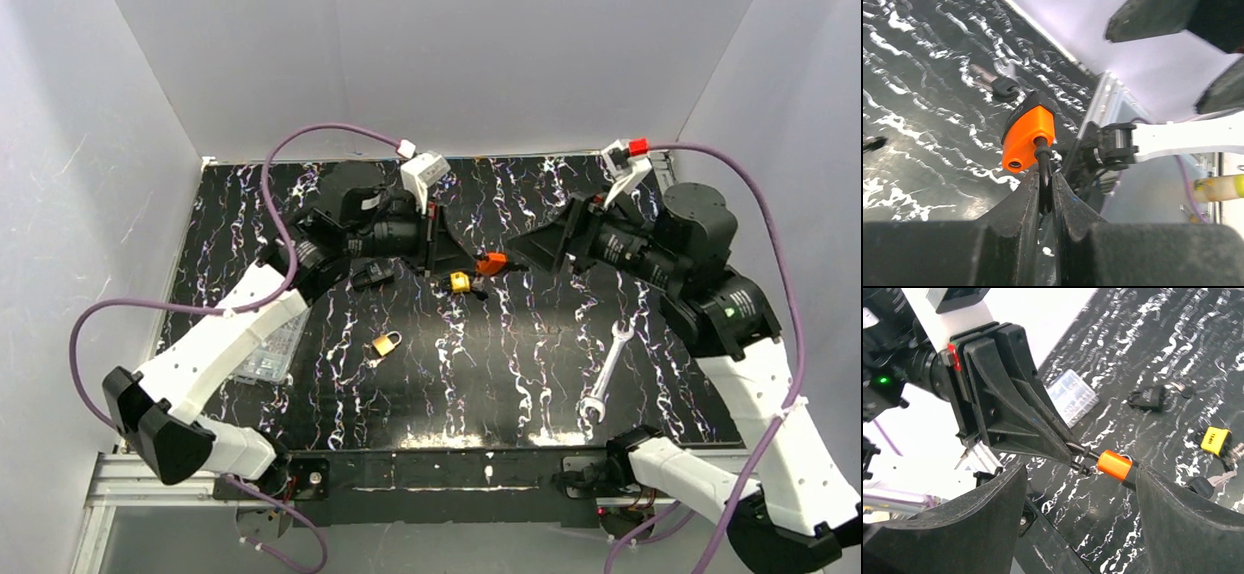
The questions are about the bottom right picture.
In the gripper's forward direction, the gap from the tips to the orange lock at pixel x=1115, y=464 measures 3 cm.
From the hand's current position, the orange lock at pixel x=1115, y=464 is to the right.
